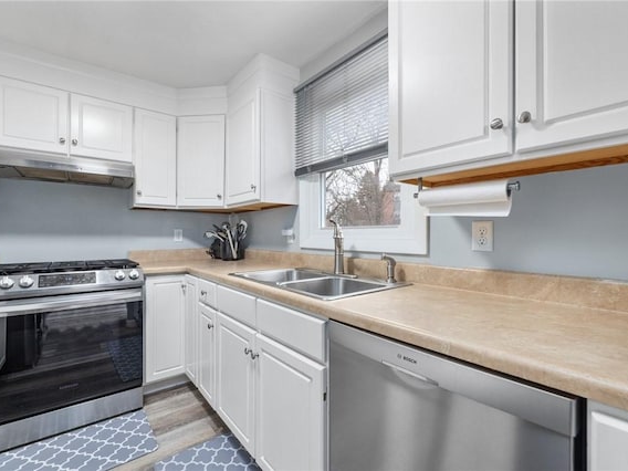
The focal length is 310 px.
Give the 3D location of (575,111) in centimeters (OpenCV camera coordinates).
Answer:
(64, -30, 77)

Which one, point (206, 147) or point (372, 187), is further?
point (206, 147)

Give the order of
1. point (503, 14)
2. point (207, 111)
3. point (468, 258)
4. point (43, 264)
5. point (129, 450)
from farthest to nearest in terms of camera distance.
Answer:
point (207, 111) → point (43, 264) → point (129, 450) → point (468, 258) → point (503, 14)

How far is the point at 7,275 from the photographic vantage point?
161 cm

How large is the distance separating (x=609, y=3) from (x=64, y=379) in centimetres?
271

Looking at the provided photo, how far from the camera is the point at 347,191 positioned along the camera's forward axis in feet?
6.61

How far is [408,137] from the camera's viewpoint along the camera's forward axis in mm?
1130

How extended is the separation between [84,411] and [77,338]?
443mm

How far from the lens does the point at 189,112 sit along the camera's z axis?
2536mm

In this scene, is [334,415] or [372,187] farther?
[372,187]

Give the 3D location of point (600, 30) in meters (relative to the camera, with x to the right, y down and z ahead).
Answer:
(0.66, -0.47, 0.73)

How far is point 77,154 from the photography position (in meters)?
2.11

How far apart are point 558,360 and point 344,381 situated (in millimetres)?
595

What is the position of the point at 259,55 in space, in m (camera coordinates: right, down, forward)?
(-0.37, -1.20, 2.07)

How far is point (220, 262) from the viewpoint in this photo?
2.57 metres

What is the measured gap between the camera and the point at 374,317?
89 centimetres

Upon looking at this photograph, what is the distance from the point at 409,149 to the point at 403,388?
78 centimetres

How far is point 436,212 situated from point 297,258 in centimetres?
115

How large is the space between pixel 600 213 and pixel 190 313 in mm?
2193

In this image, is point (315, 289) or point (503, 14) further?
point (315, 289)

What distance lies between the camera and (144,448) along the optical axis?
1628 millimetres

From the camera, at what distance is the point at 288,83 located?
2208 millimetres

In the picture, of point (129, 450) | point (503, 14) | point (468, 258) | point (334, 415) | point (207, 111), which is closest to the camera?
point (503, 14)
